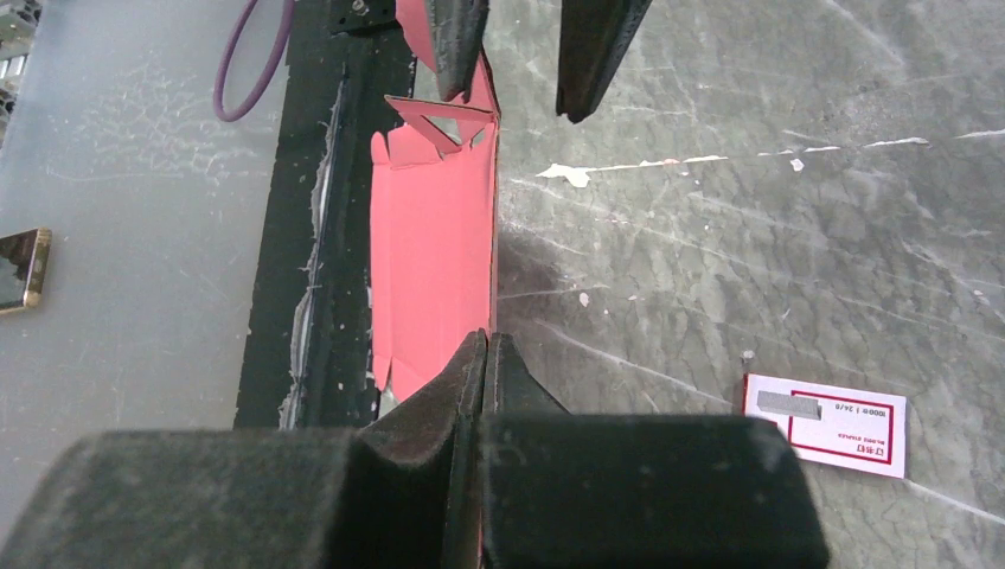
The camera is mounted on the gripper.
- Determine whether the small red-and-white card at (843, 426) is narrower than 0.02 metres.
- no
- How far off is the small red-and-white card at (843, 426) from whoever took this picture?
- ~241 millimetres
